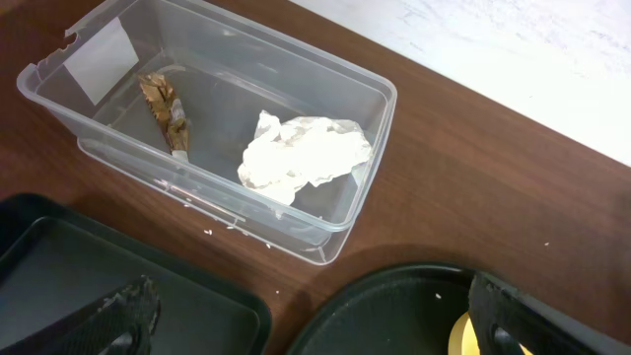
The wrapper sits 354 mm from the gripper's fingertips.
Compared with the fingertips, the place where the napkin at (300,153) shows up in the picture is higher.
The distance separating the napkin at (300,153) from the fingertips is 264 mm.
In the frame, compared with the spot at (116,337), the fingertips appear higher.
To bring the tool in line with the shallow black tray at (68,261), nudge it left.
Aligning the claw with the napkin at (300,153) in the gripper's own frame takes 18 mm left and 58 mm down.
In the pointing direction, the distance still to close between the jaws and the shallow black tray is 169 mm.
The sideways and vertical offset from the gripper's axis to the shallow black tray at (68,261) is 241 mm left and 136 mm down.
